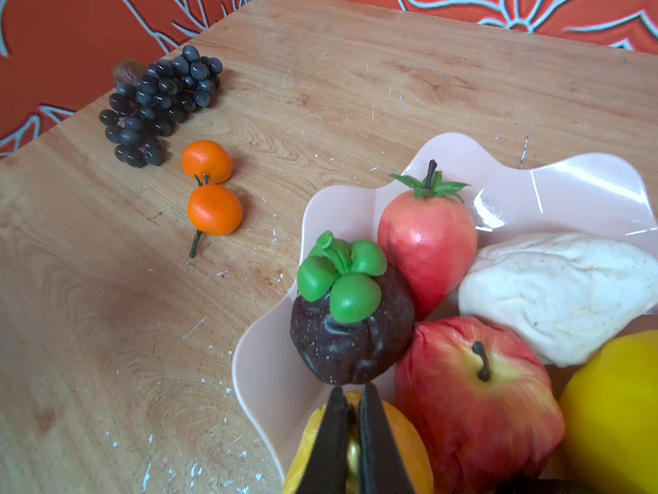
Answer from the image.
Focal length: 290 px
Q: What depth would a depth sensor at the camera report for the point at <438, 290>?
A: From the viewpoint of this photo, the point at <438, 290> is 16 cm away.
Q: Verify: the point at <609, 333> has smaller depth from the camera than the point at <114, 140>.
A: Yes
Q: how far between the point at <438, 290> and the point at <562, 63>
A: distance from the point at <438, 290> to the point at <562, 63> is roughly 35 cm
